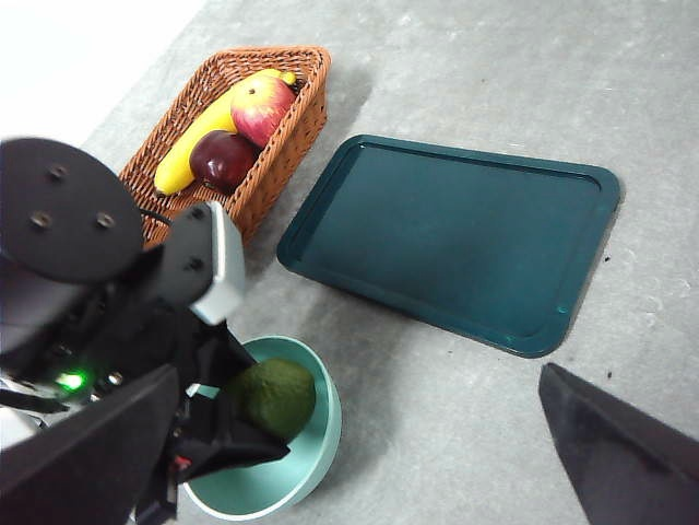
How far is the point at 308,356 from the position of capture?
0.340 meters

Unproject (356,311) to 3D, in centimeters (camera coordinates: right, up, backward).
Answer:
(-0.1, -4.2, -41.0)

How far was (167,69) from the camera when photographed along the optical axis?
2.516 feet

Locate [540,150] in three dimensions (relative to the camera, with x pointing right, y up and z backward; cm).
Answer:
(15.4, 9.4, -42.0)

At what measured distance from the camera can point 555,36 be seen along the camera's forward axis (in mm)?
482

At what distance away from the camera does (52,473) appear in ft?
0.261

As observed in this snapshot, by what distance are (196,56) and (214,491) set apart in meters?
0.646

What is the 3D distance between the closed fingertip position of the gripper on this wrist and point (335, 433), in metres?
0.218

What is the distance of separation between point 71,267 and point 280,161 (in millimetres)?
334

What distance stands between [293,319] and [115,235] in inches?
9.73

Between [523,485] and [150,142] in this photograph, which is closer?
[523,485]

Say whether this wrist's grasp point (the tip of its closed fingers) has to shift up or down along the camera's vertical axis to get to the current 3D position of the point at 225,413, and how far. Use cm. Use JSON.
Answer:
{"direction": "down", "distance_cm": 5.0}

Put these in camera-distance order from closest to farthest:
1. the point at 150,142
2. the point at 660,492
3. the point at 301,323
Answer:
the point at 660,492, the point at 301,323, the point at 150,142

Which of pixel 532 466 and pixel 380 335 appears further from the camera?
pixel 380 335

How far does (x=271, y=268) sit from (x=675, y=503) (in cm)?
41.9

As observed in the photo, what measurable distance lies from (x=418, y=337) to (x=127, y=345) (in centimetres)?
21.8

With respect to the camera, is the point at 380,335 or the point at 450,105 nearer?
the point at 380,335

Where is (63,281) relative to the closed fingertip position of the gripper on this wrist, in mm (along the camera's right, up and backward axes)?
(-104, 22, -50)

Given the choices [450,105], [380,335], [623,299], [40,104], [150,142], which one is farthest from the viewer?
[40,104]

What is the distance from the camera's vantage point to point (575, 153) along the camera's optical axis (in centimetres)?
40.4

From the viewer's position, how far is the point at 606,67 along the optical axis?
17.24 inches

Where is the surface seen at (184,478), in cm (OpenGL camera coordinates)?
(-8.5, -10.7, -24.3)

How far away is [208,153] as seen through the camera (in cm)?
49.6

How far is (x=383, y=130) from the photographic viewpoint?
1.669 ft

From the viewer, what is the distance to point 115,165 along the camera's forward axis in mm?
681

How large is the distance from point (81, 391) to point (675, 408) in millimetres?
316

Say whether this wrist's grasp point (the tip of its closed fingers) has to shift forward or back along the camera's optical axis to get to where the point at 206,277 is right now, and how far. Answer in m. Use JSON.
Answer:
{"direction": "forward", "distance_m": 0.079}
